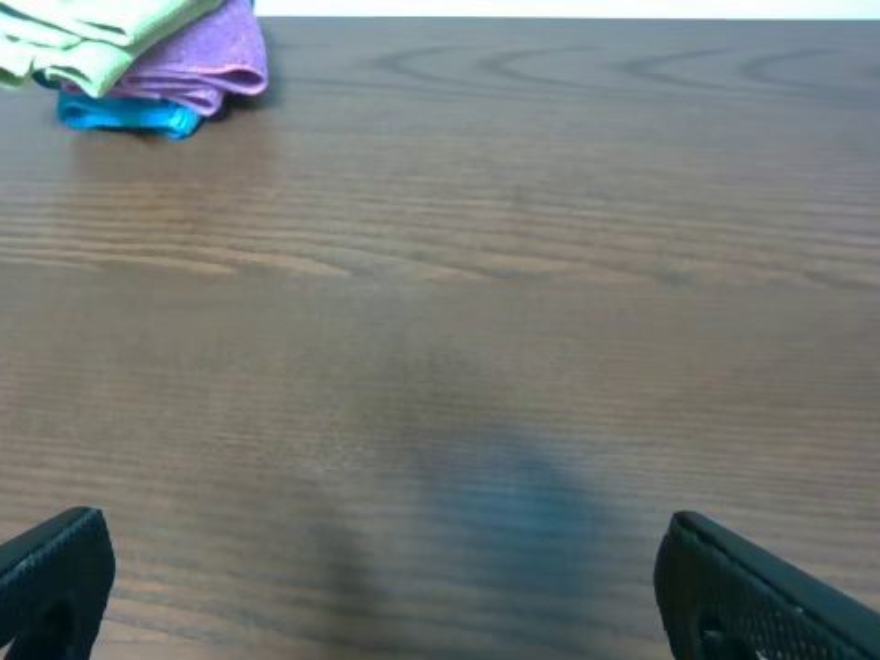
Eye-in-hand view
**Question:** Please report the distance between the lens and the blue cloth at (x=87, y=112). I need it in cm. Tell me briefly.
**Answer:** 41.2 centimetres.

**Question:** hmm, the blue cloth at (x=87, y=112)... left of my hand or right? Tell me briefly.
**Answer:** I'd say left.

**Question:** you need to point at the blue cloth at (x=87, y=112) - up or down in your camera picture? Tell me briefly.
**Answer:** It has to go up to point at the blue cloth at (x=87, y=112).

